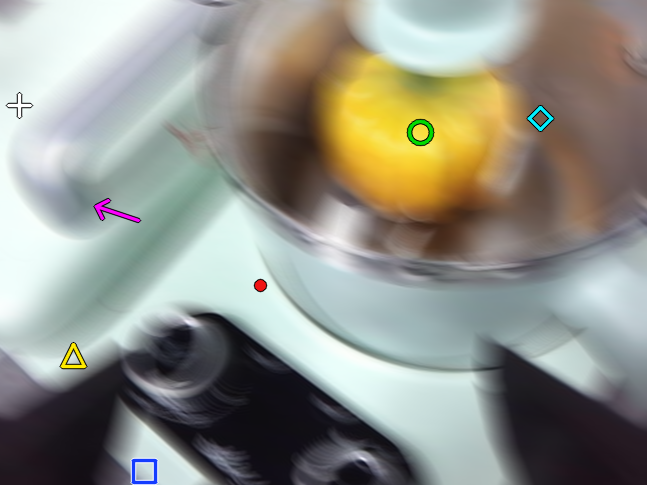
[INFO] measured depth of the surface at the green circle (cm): 22.3
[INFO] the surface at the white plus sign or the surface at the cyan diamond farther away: surface at the white plus sign
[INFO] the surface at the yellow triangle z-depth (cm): 24.9
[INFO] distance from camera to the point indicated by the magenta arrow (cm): 23.9
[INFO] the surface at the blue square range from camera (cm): 22.5
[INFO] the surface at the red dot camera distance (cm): 25.5
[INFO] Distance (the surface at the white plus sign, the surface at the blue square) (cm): 18.3
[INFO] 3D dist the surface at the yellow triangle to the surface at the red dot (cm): 8.6
